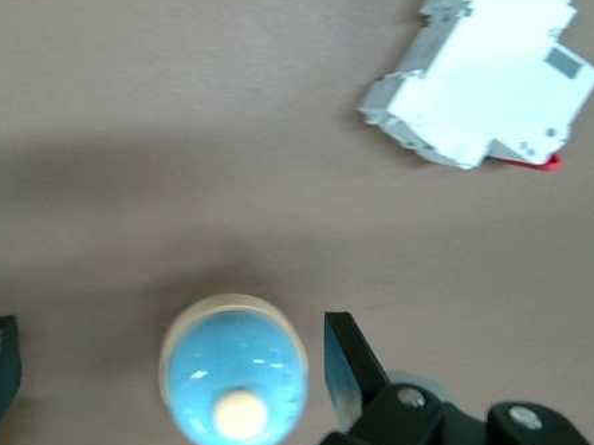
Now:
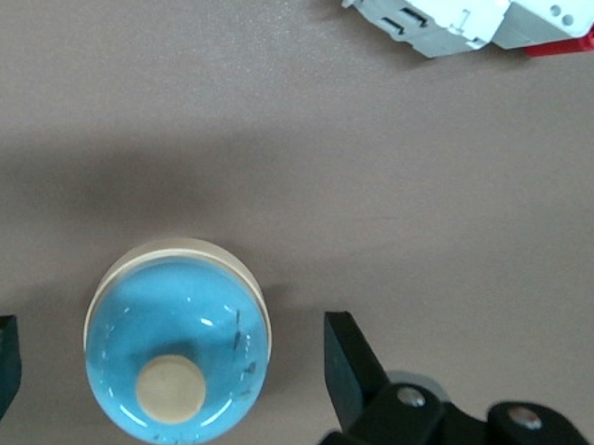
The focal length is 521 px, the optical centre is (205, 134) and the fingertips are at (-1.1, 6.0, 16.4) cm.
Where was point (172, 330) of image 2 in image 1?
[236, 369]
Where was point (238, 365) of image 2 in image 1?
[284, 396]
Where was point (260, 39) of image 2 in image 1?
[299, 142]
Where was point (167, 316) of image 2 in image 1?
[232, 358]
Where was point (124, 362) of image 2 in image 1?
[199, 393]
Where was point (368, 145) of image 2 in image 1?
[379, 225]
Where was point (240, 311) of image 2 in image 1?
[284, 354]
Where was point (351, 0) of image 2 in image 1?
[374, 122]
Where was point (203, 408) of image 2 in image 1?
[261, 429]
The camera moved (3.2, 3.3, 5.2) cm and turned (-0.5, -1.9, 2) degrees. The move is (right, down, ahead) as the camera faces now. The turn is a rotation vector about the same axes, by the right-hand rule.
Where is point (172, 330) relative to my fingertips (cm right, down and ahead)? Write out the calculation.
Match in image 1: (236, 369)
Lens distortion: small
With the camera's turn undone = (236, 369) rotated by (0.5, 1.9, -2) degrees = (261, 363)
Disparity in x = 261 - 172 = 89 px
Pixels from centre = 261 - 205 = 56 px
Depth = (focal length * move right - pixels from centre * move ahead) / disparity = (521 * 3.2 - 56 * 5.2) / 89 = (1667.2 - 291.2) / 89 = 1376 / 89 = 15.5 cm
Right of the camera = (x - centre x) * depth / focal length = (172 - 205) * 15.5 / 521 = -1.0 cm
Down from the camera = (y - centre y) * depth / focal length = (330 - 134) * 15.5 / 521 = 5.8 cm
Offset = (right, down, depth) - fingertips = (-1.0, 5.8, 15.5) - (-1.1, 6.0, 16.4) = (0.1, -0.2, -0.9) cm
Would the fingertips close on that exact spot? yes
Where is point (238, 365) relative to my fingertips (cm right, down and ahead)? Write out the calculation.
Match in image 1: (284, 396)
Lens distortion: small
With the camera's turn undone = (284, 396) rotated by (0.5, 1.9, -2) degrees = (310, 389)
Disparity in x = 310 - 238 = 72 px
Pixels from centre = 310 - 205 = 105 px
Depth = (focal length * move right - pixels from centre * move ahead) / disparity = (521 * 3.2 - 105 * 5.2) / 72 = (1667.2 - 546) / 72 = 1121.2 / 72 = 15.6 cm
Right of the camera = (x - centre x) * depth / focal length = (238 - 205) * 15.6 / 521 = 1.0 cm
Down from the camera = (y - centre y) * depth / focal length = (365 - 134) * 15.6 / 521 = 6.9 cm
Offset = (right, down, depth) - fingertips = (1.0, 6.9, 15.6) - (-1.1, 6.0, 16.4) = (2.1, 0.9, -0.8) cm
Would the fingertips close on that exact spot? maybe
